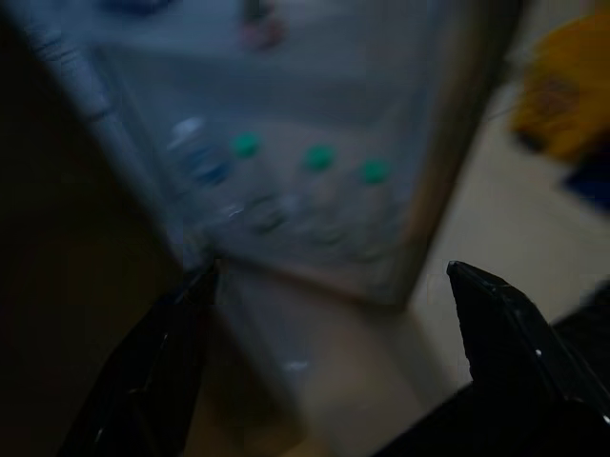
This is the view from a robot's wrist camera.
Measured in 3D, the distance from the surface at column 208, row 144 to the green-capped bottles located at column 315, row 158 is 5.4 in.
Along the camera's viewing axis, the green-capped bottles located at column 315, row 158 are 16.6 in out.
Measured in 3D, the distance from the surface at column 461, row 270 to the surface at column 419, row 178 is 12.6 in.
From the lens, the surface at column 461, row 270 is about 4.1 in away.
Judging by eye, the surface at column 568, row 164 is 35.5 in from the camera.
In this image, the depth of the surface at column 562, row 351 is roughly 2.8 in.
Of the surface at column 419, row 178 and the surface at column 170, row 335, the more distant from the viewpoint is the surface at column 419, row 178.
